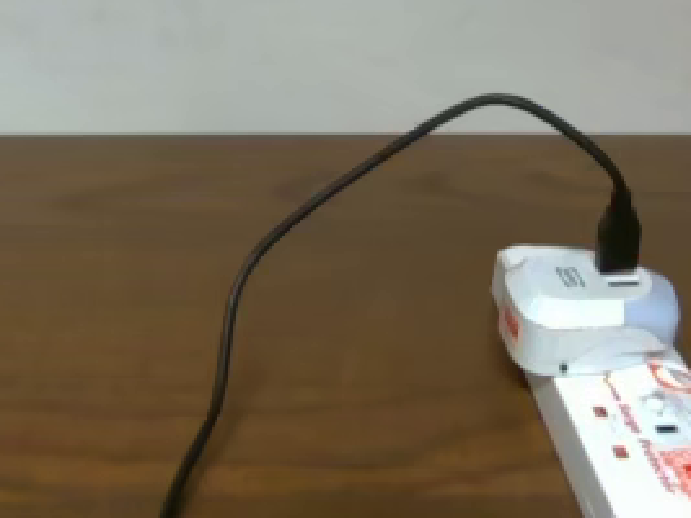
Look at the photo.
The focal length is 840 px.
Q1. Where in the image can you see the strip? Answer n/a if you can't see it.
A1. <658, 464>

